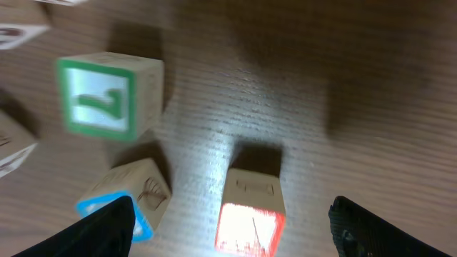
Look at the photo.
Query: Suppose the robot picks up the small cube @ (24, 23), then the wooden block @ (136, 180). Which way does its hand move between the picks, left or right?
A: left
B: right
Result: B: right
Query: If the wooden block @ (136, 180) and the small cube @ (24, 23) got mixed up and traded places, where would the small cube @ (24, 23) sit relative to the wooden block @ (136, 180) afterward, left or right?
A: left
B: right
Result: B: right
